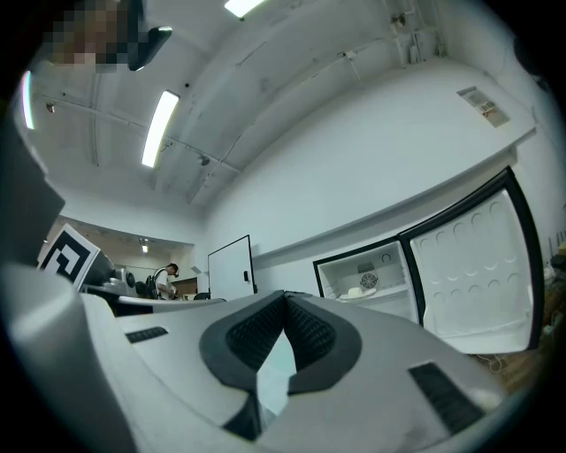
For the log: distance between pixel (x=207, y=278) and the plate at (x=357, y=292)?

roughly 2.83 m

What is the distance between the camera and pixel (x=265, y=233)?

roughly 1.57 m

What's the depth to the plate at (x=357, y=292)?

roughly 0.52 m

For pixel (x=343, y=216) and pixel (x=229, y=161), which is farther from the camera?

pixel (x=229, y=161)

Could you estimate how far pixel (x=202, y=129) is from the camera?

roughly 1.56 m

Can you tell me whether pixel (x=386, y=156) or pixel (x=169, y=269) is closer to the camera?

pixel (x=386, y=156)

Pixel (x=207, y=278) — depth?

roughly 2.45 m

